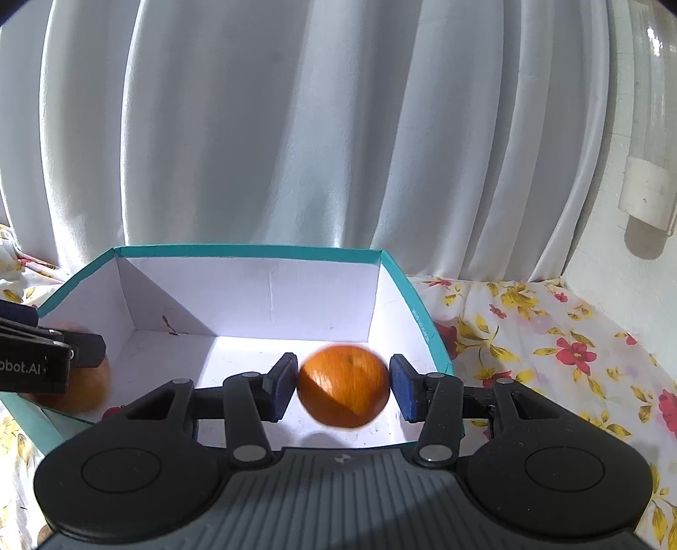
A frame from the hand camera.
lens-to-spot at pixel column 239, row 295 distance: 30.5 centimetres
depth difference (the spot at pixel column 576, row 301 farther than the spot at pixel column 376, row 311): 12.9 centimetres
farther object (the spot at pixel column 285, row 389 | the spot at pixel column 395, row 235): The spot at pixel column 395, row 235
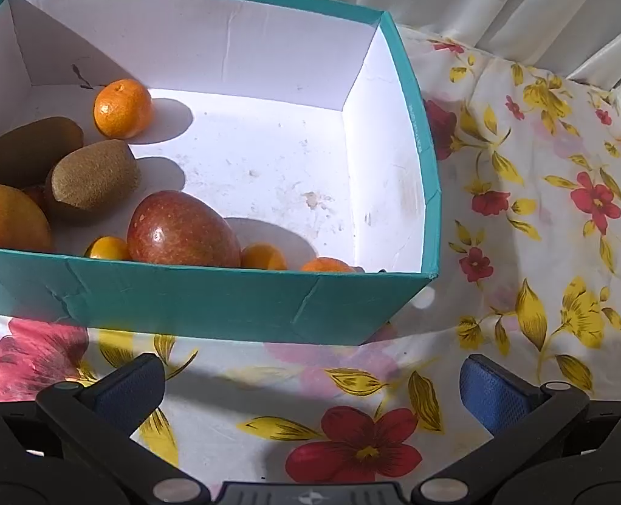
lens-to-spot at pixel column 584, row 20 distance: 41.3 centimetres
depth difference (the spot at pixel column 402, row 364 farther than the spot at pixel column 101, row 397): 19.8 centimetres
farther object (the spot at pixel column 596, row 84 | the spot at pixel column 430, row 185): The spot at pixel column 596, row 84
